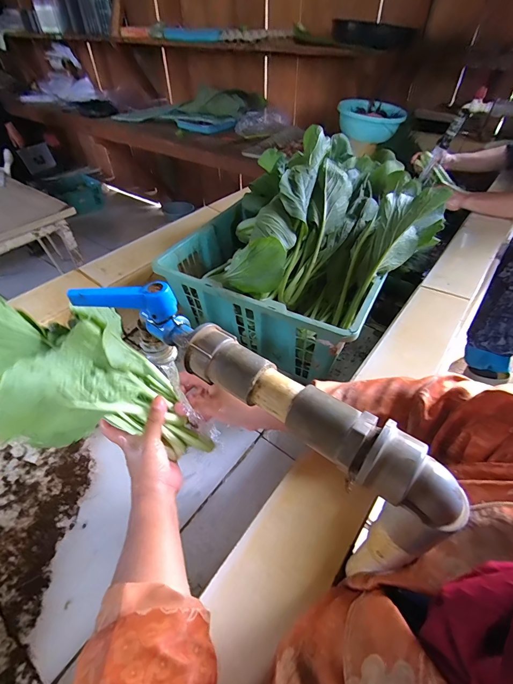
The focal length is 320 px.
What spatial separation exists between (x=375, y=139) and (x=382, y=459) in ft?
5.348

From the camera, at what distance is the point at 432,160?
1.072 meters

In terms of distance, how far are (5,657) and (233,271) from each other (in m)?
0.601

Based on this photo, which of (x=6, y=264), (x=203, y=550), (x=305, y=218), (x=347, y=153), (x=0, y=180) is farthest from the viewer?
(x=6, y=264)

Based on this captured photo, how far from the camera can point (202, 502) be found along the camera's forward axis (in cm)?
48.9

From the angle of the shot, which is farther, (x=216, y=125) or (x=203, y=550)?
(x=216, y=125)

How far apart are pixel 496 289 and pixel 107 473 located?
1.268 meters

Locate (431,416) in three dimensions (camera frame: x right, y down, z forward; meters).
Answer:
(0.181, 0.077, 0.328)

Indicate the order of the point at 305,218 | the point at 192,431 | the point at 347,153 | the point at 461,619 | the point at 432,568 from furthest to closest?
the point at 347,153, the point at 305,218, the point at 192,431, the point at 432,568, the point at 461,619

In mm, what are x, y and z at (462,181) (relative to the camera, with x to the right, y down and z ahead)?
(790, -617, 1221)

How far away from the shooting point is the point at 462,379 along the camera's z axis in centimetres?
35.5

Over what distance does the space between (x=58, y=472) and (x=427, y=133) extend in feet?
5.947

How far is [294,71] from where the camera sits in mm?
1657

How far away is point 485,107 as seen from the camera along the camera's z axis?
880 millimetres

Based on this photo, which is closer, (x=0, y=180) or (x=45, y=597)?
(x=45, y=597)

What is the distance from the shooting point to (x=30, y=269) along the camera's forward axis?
2372 millimetres

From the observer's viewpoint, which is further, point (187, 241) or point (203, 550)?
point (187, 241)

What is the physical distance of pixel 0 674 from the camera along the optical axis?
0.366m

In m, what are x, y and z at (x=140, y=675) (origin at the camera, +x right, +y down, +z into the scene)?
(-0.078, 0.225, 0.215)

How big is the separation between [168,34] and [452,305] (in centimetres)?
215.6

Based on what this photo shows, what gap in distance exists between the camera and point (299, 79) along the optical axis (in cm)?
167.6

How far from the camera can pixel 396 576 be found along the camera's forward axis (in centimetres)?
20.6

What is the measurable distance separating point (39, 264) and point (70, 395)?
8.563 ft
